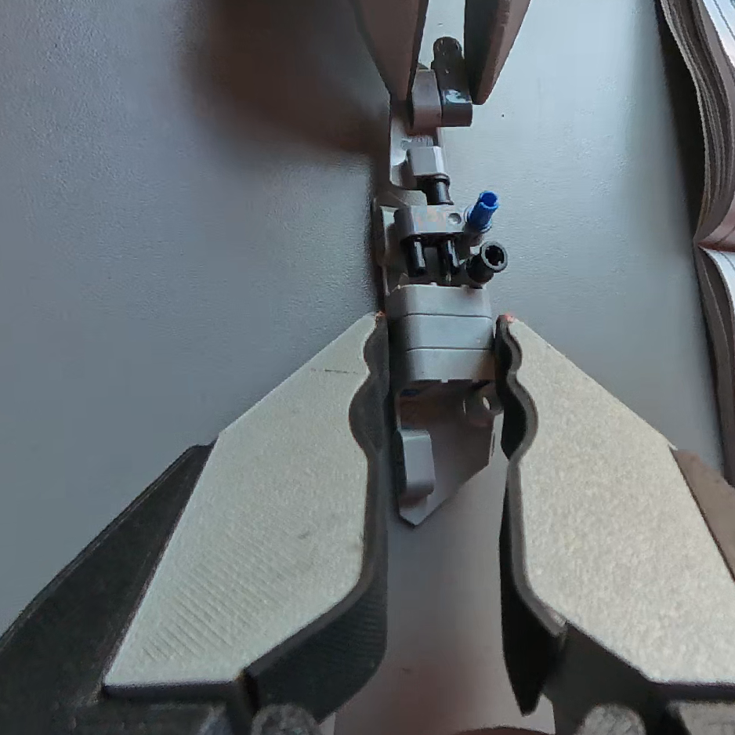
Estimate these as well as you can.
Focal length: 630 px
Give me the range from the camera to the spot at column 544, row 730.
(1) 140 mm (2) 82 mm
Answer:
(1)
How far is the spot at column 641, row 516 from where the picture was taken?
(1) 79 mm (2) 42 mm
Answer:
(1)
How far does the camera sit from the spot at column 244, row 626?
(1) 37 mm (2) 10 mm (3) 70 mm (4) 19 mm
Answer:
(3)
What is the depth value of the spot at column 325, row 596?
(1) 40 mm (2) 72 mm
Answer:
(2)
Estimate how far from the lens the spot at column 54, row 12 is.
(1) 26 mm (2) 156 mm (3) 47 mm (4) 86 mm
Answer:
(2)
